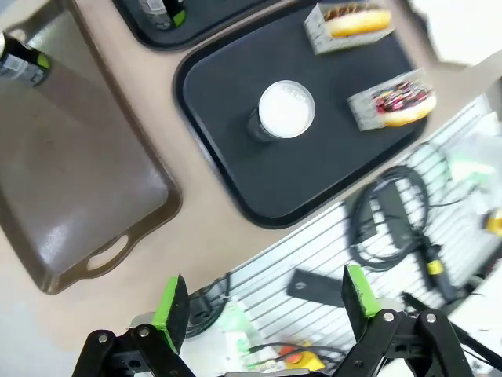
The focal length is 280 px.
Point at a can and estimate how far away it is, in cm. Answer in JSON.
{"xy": [283, 114], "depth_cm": 25.1}
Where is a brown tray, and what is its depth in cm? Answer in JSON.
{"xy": [86, 182], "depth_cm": 34.2}
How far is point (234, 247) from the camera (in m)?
0.40
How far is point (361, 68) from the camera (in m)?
0.37
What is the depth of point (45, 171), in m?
0.33
